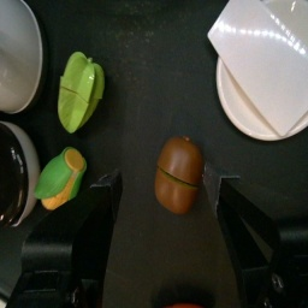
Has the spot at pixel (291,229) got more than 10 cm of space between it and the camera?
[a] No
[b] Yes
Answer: a
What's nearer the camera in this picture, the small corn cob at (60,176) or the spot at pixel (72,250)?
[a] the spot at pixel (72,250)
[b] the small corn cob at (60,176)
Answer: a
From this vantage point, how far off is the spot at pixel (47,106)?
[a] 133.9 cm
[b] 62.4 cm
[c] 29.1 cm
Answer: c
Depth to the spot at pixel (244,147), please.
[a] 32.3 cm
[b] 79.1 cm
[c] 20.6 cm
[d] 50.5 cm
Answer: c
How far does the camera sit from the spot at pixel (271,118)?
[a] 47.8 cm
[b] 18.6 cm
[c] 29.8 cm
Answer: b
